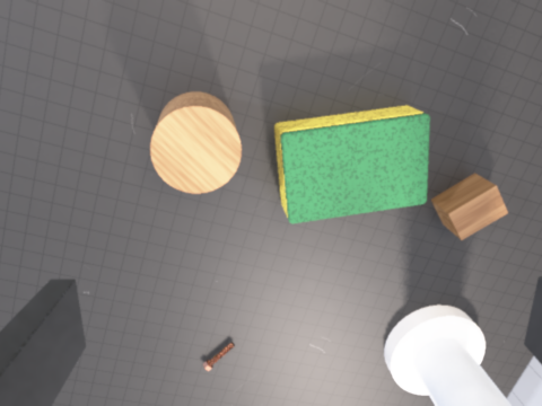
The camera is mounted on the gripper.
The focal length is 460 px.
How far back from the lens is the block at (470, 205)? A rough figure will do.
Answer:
354 millimetres
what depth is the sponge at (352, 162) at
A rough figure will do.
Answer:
322 millimetres
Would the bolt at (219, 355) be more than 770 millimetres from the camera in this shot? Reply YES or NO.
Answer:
NO
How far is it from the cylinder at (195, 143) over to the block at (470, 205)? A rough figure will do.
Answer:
215 millimetres
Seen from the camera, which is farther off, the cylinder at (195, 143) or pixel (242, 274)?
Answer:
pixel (242, 274)
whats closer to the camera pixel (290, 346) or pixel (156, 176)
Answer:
pixel (156, 176)
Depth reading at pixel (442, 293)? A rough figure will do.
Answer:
421 millimetres
